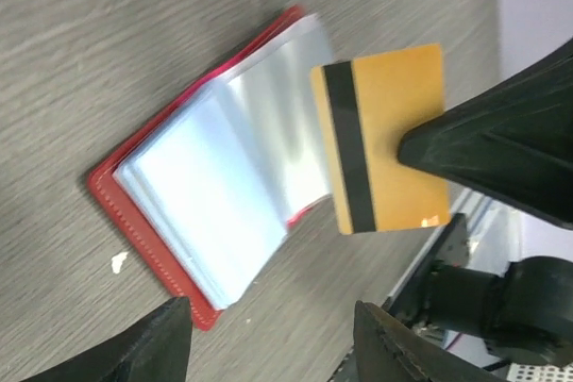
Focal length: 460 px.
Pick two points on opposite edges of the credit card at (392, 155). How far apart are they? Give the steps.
Real size ~ 8.1 cm
Opposite edges: (374, 56), (406, 228)
Size in pixels = sqrt((406 - 374)**2 + (228 - 56)**2) = 175 px
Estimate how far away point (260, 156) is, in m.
0.25
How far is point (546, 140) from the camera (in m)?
0.18
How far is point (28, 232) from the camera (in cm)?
17.5
